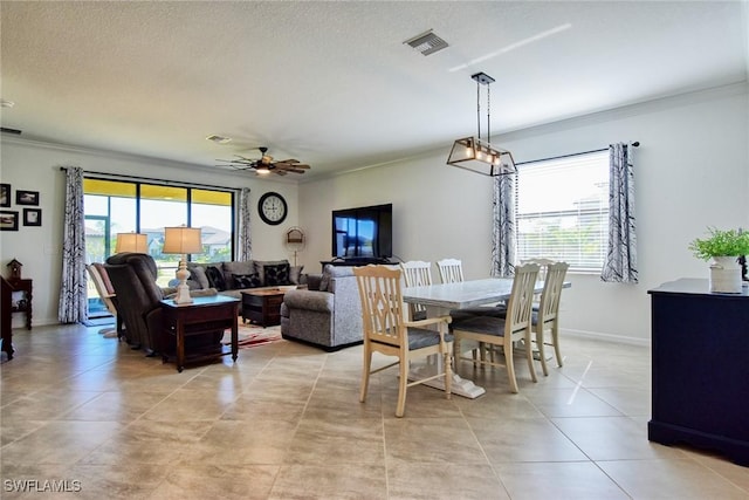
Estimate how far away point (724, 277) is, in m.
2.104
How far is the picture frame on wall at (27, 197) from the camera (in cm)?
569.5
